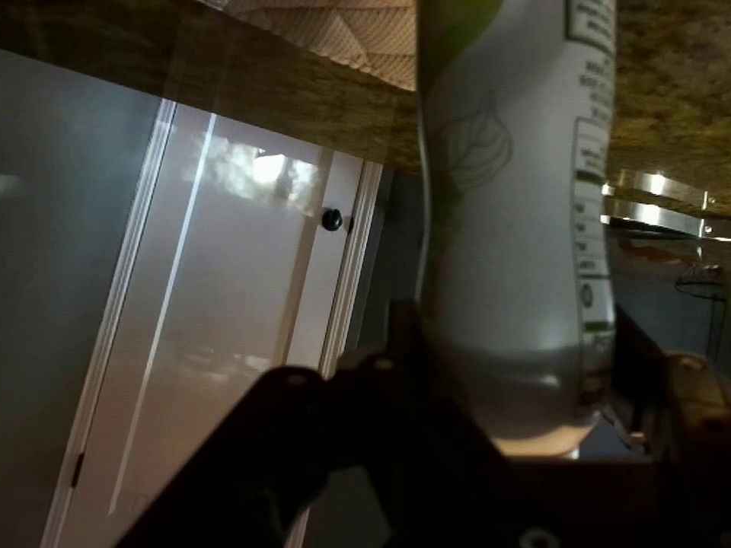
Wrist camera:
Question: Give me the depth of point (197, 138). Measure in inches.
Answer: roughly 68.0 inches

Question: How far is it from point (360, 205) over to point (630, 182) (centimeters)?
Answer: roughly 137.7 centimeters

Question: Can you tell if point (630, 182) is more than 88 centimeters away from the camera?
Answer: no

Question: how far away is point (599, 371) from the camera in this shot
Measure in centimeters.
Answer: roughly 12.9 centimeters

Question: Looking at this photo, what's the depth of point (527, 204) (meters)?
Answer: roughly 0.126 meters

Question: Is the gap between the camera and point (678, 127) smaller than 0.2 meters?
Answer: no

